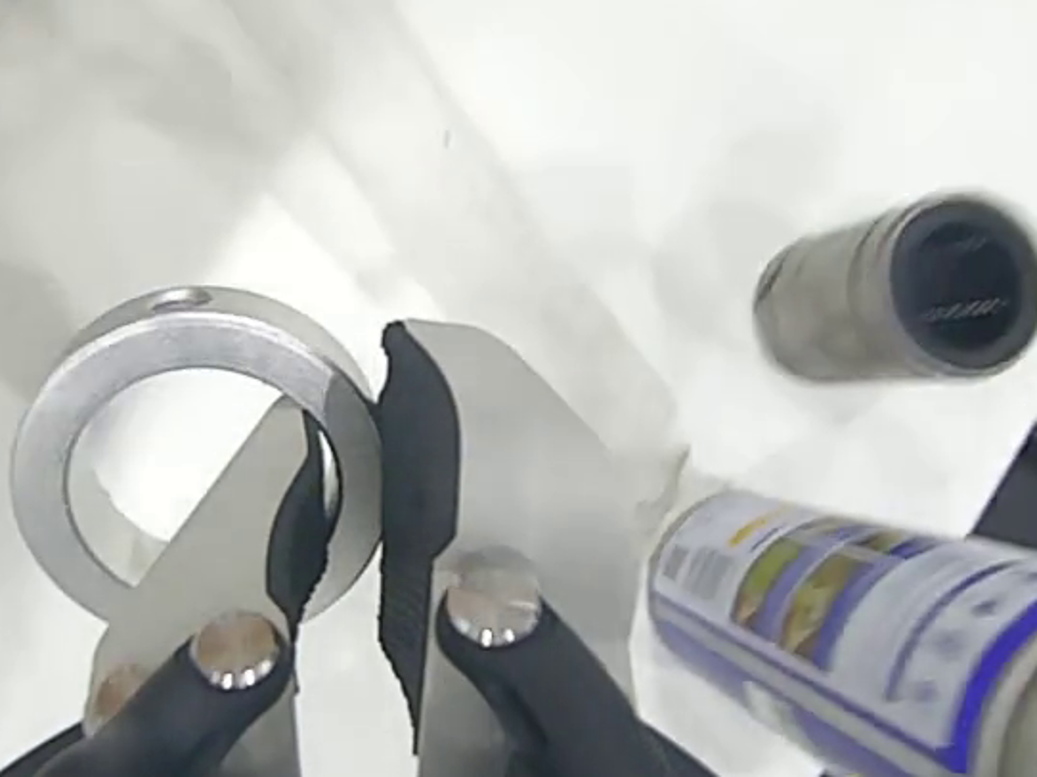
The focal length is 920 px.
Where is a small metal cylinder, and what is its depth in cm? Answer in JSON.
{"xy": [938, 286], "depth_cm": 25.4}
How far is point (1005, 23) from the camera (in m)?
0.32
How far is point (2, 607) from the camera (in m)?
0.30
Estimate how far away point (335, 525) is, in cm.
12.6
